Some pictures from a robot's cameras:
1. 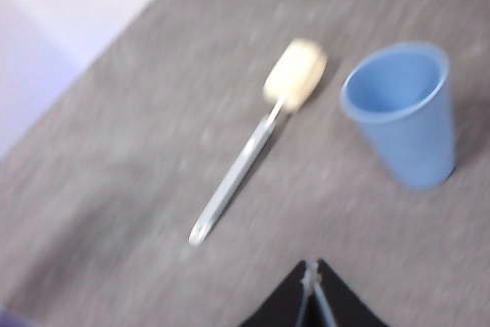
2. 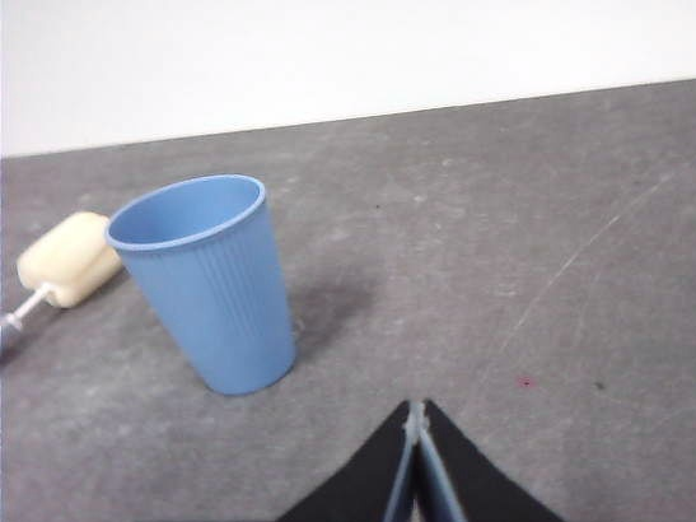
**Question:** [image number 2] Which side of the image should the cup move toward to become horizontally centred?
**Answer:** Right.

